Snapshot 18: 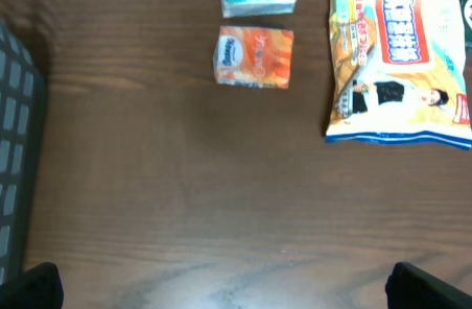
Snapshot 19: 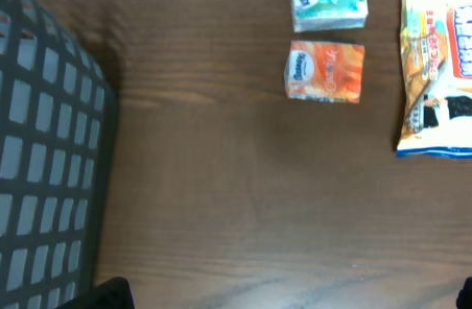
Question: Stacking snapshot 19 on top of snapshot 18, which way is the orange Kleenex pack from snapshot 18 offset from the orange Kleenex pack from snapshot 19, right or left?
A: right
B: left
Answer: B

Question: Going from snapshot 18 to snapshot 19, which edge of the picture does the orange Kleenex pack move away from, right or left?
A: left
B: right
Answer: A

